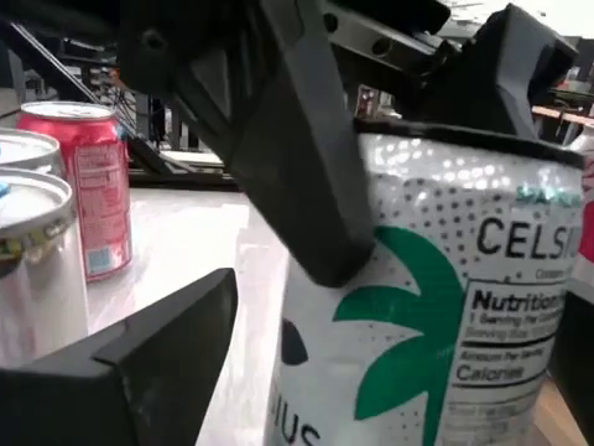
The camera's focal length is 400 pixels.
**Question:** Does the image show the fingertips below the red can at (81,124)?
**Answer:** Yes.

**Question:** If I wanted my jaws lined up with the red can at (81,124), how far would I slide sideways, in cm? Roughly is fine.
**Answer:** Roughly 17 centimetres left.

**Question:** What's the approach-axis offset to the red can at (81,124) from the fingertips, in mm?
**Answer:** 163 millimetres more.

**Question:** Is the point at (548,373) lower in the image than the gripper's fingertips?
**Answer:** Yes.

